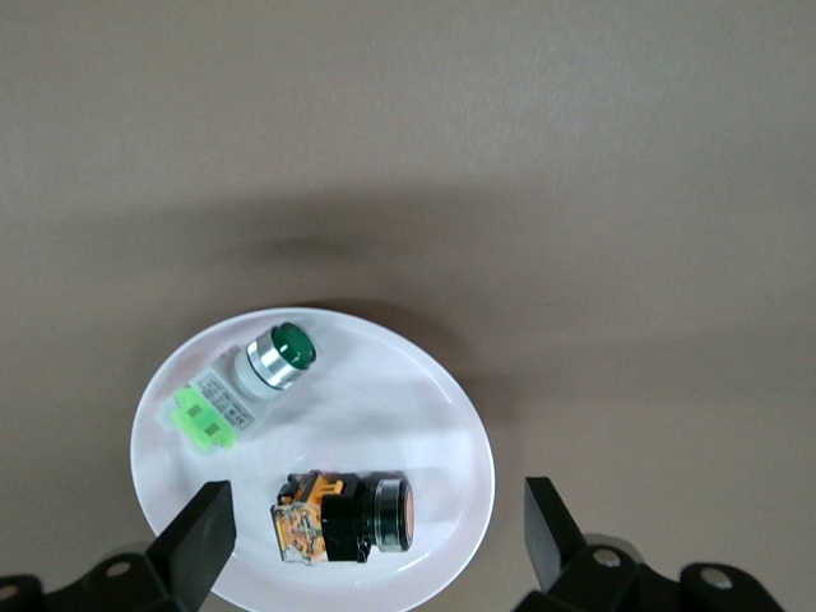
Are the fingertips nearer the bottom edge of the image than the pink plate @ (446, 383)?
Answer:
yes
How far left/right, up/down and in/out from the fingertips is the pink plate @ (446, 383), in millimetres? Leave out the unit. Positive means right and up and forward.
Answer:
[29, 16, 73]
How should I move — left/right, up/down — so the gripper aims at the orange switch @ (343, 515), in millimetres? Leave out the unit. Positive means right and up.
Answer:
[-21, -50]
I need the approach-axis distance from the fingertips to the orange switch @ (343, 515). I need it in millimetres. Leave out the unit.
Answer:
71
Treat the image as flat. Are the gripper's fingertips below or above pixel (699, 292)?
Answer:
below
